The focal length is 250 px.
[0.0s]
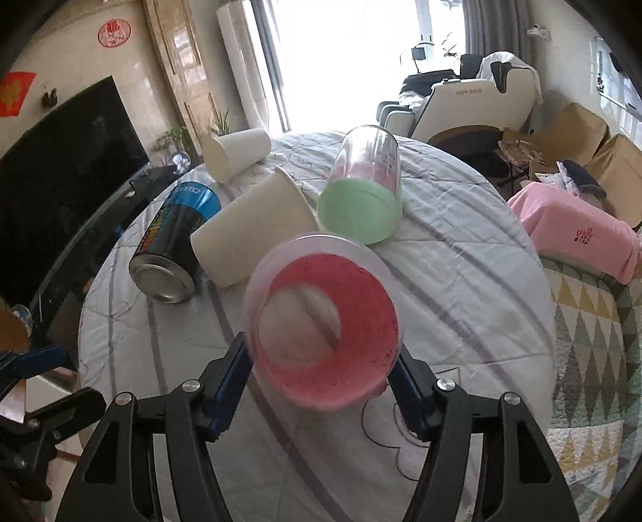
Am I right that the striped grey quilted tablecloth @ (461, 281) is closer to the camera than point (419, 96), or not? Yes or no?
Yes
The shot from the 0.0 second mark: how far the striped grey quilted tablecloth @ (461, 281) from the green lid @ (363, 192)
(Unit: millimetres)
~99 millimeters
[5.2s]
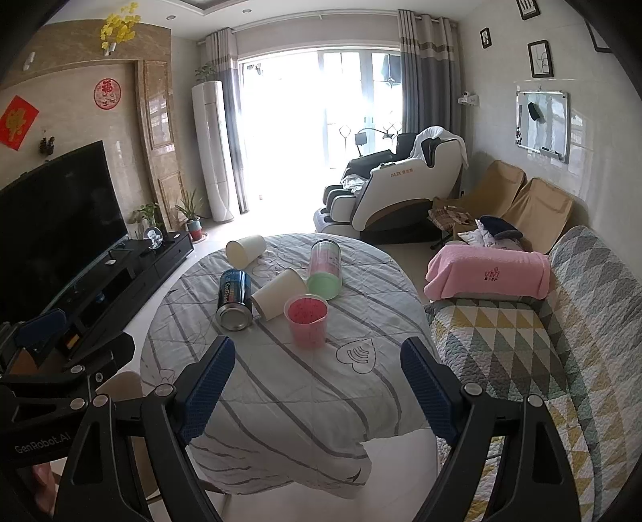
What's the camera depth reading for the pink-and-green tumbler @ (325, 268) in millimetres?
Around 449 millimeters.
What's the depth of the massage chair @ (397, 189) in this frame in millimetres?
The depth is 1754 millimeters.
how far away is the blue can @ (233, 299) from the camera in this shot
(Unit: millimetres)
Somewhere near 394 millimeters.
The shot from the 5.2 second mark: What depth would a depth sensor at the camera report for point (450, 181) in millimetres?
It's about 1825 millimeters away.
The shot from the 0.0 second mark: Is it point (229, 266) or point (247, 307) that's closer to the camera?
Point (247, 307) is in front.
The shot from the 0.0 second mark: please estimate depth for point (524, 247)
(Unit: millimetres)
That's 177 millimeters.
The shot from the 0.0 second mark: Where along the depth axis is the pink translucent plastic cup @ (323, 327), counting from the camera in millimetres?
161 millimeters.
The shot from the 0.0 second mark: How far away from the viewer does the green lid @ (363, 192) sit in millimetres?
The camera is 167 millimeters from the green lid @ (363, 192).
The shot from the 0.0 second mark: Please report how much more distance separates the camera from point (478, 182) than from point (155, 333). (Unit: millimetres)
Just about 67 millimeters.
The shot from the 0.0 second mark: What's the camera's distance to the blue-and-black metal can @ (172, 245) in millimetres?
I'd say 169 millimeters.
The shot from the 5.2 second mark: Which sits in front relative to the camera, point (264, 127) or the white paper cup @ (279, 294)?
The white paper cup @ (279, 294) is closer.
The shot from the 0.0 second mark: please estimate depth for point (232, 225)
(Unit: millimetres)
It's 167 millimeters away.
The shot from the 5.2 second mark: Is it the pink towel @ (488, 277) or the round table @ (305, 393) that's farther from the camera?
I think the pink towel.
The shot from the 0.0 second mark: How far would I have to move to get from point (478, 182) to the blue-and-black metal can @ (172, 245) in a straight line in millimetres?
roughly 336 millimeters
